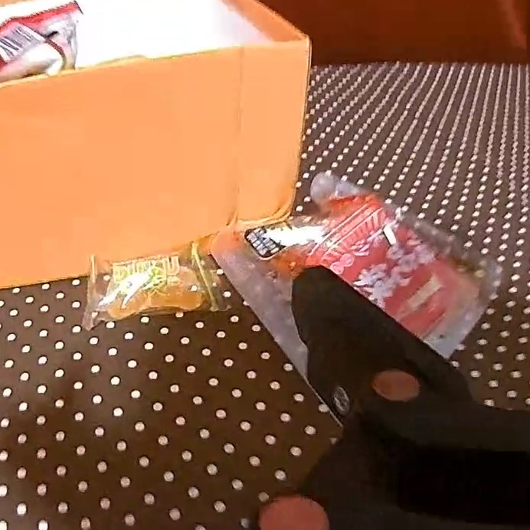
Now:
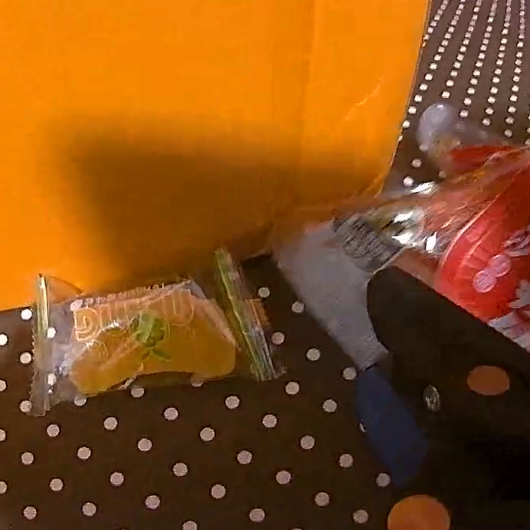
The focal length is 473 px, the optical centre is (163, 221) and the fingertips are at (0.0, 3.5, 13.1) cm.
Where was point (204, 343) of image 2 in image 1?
[184, 290]
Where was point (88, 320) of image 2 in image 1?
[115, 276]
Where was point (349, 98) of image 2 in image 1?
[267, 162]
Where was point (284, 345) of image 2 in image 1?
[230, 296]
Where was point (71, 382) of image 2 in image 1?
[106, 313]
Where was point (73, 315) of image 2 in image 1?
[106, 276]
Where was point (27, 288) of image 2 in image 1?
[78, 266]
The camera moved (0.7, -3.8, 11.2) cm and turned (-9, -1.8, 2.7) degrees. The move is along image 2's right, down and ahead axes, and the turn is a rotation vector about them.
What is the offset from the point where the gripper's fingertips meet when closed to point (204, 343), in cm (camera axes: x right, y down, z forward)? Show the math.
In image 1: (184, 290)
Lens distortion: small
Without the rotation = (184, 290) rotated by (9, 1.8, -2.7) degrees = (200, 214)
Parallax in y = 214 - 343 = -129 px
Pixels from centre = 214 - 221 = -7 px
Depth = (focal length · move down - pixels from centre · move ahead) / parallax = (473 · (-3.8) - (-7) · 11.2) / (-129) = (-1797.4 - (-78.4)) / (-129) = -1719 / (-129) = 13.3 cm
Right of the camera = (x - centre x) · depth / focal length = (204 - 163) · 13.3 / 473 = 1.2 cm
Down from the camera = (y - centre y) · depth / focal length = (343 - 221) · 13.3 / 473 = 3.4 cm
From the fingertips = (right, down, depth) - fingertips = (1.2, 3.4, 13.3) - (0.0, 3.5, 13.1) = (1.2, -0.1, 0.2) cm
Between the fingers? yes
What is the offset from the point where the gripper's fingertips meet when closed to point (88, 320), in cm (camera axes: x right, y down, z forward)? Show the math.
In image 1: (115, 276)
Lens distortion: small
Without the rotation = (115, 276) rotated by (9, 1.8, -2.7) degrees = (131, 203)
Parallax in y = 203 - 320 = -117 px
Pixels from centre = 203 - 221 = -18 px
Depth = (focal length · move down - pixels from centre · move ahead) / parallax = (473 · (-3.8) - (-18) · 11.2) / (-117) = (-1797.4 - (-201.6)) / (-117) = -1595.8 / (-117) = 13.6 cm
Right of the camera = (x - centre x) · depth / focal length = (88 - 163) · 13.6 / 473 = -2.2 cm
Down from the camera = (y - centre y) · depth / focal length = (320 - 221) · 13.6 / 473 = 2.8 cm
From the fingertips = (right, down, depth) - fingertips = (-2.2, 2.8, 13.6) - (0.0, 3.5, 13.1) = (-2.2, -0.7, 0.5) cm
Between the fingers? maybe
